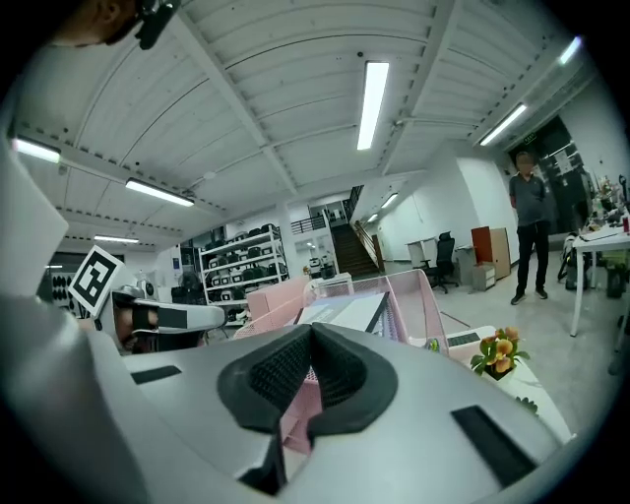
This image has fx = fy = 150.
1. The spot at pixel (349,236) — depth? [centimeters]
Estimated at 514.1 cm.
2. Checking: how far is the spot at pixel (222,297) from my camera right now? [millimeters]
Approximately 3062 mm.
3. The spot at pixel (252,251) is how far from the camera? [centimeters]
Somewhere near 302.1 cm.
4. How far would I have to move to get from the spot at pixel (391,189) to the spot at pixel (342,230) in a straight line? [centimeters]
Around 215.5 cm, point to point.
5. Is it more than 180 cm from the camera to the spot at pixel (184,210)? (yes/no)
Yes
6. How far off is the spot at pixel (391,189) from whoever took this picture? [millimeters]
I'd estimate 4155 mm.
